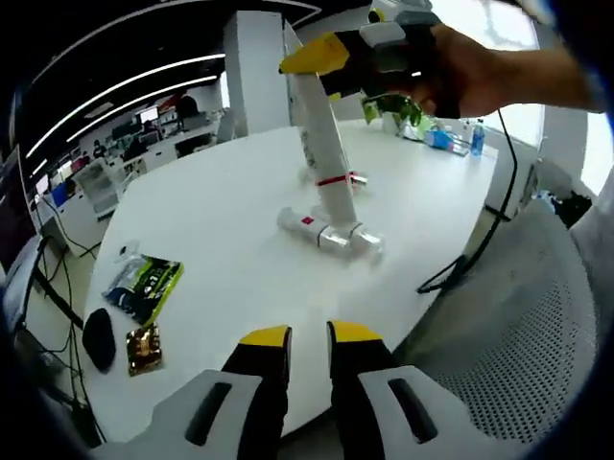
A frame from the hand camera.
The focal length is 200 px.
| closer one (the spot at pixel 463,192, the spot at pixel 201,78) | the spot at pixel 463,192 |
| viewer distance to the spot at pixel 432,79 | 4.8 inches |
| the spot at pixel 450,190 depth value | 16.2 inches |
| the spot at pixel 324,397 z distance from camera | 5.0 inches |
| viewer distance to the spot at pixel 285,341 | 3.4 inches |
